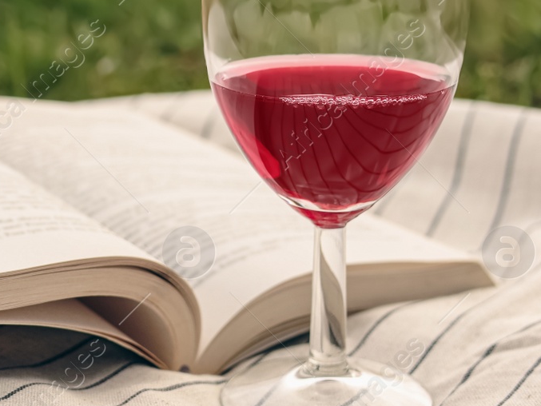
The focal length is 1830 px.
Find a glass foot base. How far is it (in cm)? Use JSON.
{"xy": [328, 401], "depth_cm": 53.8}
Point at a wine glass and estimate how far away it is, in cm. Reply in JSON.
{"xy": [333, 108], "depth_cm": 50.8}
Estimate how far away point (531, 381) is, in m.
0.549
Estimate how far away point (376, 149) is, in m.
0.516
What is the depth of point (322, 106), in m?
0.507
